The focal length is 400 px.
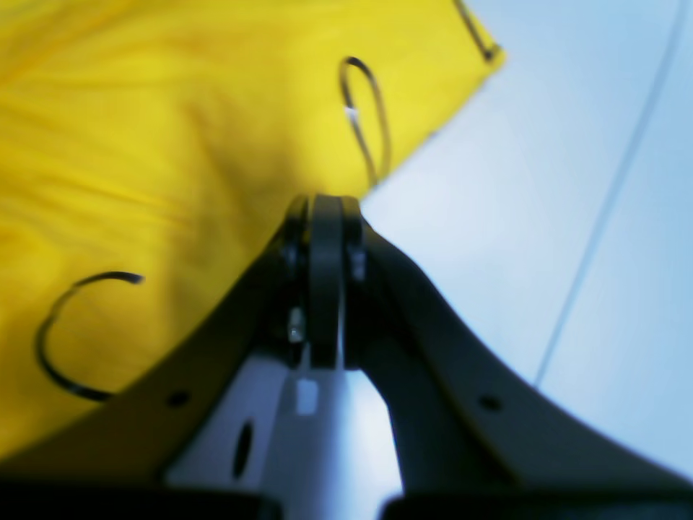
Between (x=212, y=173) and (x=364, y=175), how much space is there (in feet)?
0.20

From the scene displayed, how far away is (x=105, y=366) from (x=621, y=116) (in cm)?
24.7

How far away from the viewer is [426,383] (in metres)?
0.06

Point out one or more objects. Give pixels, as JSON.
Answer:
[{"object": "T-shirt", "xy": [120, 144]}]

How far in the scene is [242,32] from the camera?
16.2cm

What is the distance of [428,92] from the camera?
17.0cm

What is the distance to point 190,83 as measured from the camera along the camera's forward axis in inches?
6.35

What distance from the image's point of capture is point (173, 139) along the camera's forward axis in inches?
6.12

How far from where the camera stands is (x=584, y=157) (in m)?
0.18

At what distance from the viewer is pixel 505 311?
175mm

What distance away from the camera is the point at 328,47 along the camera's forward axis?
0.541ft

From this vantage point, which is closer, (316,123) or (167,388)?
(167,388)

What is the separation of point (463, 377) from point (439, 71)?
0.15m

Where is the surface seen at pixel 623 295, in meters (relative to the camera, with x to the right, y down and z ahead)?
(0.121, 0.015, 0.178)

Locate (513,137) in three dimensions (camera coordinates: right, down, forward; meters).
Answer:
(0.075, -0.055, 0.181)

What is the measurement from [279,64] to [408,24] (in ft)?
0.19

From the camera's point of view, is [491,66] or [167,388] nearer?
[167,388]
